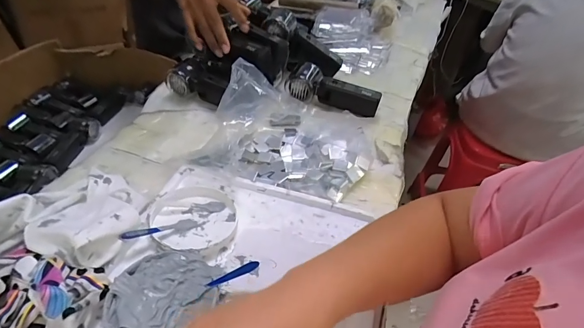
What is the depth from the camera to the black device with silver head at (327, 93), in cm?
63.6
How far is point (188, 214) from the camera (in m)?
0.416
